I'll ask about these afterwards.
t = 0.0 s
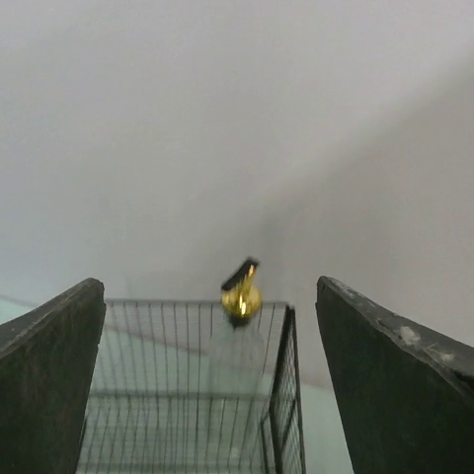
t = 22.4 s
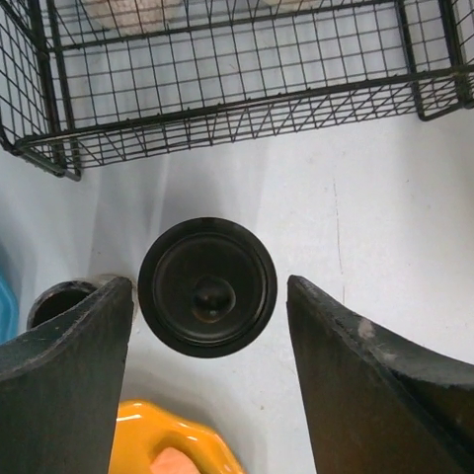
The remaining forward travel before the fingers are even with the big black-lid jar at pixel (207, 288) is 1.7 centimetres.
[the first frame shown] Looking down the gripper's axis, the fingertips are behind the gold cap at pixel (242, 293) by 11.3 centimetres.
